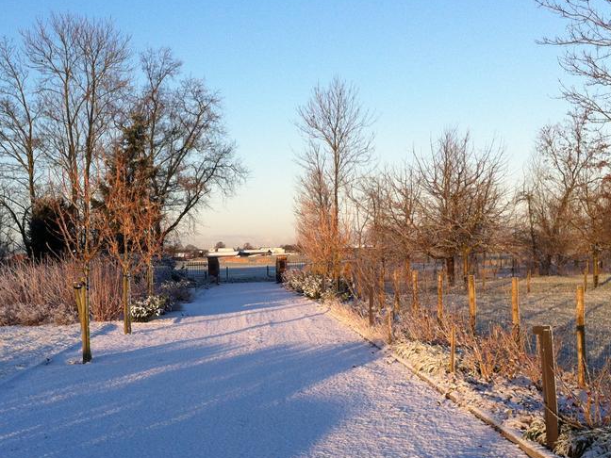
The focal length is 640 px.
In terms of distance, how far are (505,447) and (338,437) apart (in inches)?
58.0

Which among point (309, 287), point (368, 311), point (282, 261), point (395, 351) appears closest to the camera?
point (395, 351)

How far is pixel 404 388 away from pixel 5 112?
107 ft

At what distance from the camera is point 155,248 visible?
623 inches

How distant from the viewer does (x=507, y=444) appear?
5.76m

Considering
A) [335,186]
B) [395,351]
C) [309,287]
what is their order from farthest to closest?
1. [335,186]
2. [309,287]
3. [395,351]

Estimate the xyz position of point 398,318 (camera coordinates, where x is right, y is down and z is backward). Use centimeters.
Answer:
(198, 195, -1388)

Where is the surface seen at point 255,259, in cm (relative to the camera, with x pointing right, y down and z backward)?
(-527, 325, -6699)

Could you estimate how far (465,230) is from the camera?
88.9 ft

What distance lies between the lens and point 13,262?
83.0 ft

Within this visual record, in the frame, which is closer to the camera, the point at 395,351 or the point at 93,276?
the point at 395,351

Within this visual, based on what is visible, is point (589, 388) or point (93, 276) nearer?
point (589, 388)

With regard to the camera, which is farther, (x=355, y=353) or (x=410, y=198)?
(x=410, y=198)

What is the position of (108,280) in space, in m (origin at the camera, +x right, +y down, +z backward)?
(-5.77, 1.51, -18.17)

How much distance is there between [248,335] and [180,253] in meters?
24.3

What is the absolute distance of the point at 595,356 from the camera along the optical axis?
1037 centimetres

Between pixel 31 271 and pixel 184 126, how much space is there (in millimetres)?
20144

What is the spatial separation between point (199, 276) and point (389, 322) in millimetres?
32423

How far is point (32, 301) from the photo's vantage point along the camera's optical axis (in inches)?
689

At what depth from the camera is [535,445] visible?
5509 millimetres

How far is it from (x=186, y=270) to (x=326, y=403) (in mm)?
33742

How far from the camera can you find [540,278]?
35.9 m

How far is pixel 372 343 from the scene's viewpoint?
12265 mm
